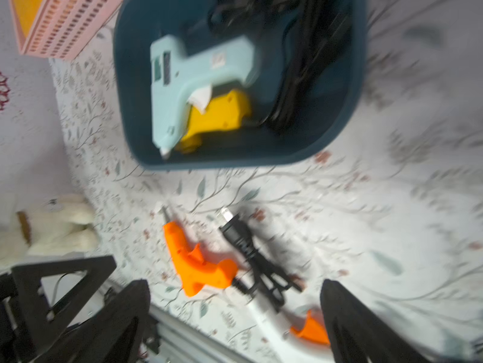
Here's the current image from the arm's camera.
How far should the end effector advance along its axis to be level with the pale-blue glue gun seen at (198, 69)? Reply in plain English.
Roughly 5.7 inches ahead of the tips.
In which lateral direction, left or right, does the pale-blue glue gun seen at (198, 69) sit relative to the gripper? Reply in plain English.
Confirmed: left.
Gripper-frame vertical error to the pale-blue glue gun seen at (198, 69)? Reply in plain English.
Nudge it 3.4 inches up.
